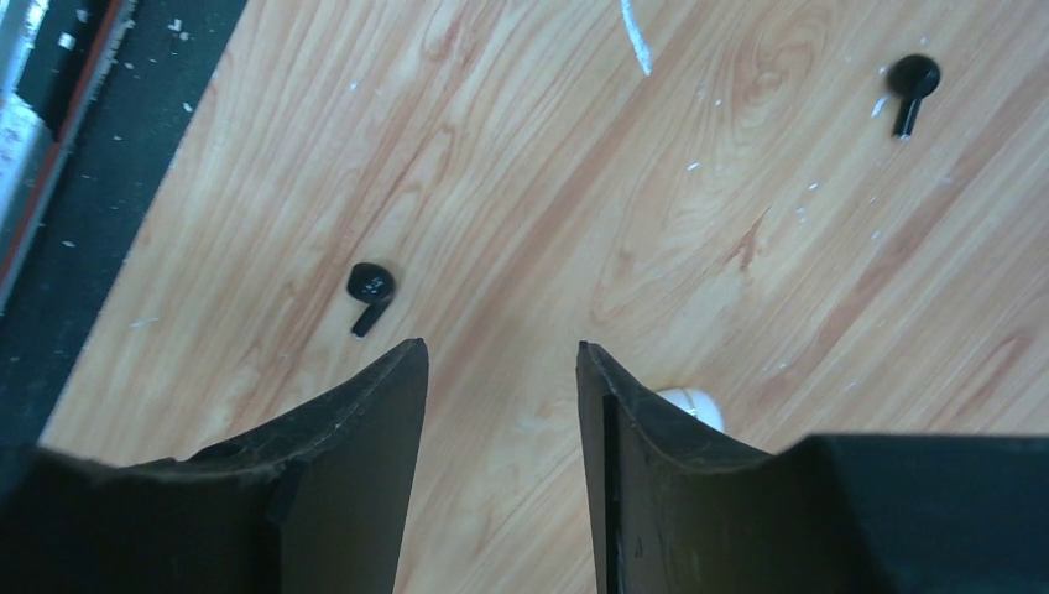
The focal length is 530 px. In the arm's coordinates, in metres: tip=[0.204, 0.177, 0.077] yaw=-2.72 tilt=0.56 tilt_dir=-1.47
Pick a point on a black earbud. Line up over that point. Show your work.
Black earbud: pixel (369, 287)
Going straight down, the gripper lands at: (474, 282)
Error right in the picture ≈ -0.039 m
Error up in the picture ≈ 0.002 m
Picture right, in the arm's axes = (cos(yaw), sin(yaw)) = (cos(-2.72), sin(-2.72)) = (-0.912, -0.409)
Picture up, in the arm's axes = (-sin(yaw), cos(yaw)) = (0.409, -0.912)
Move = error right × picture right + error up × picture up = -0.039 × (-0.912, -0.409) + 0.002 × (0.409, -0.912) = (0.036, 0.014) m
Goal = tip + move = (0.204, 0.177) + (0.036, 0.014) = (0.240, 0.191) m
Length of the move = √(0.036² + 0.014²) = 0.039 m
Lined up to begin with (within 0.02 m)? 0.039 ≥ 0.02, so no
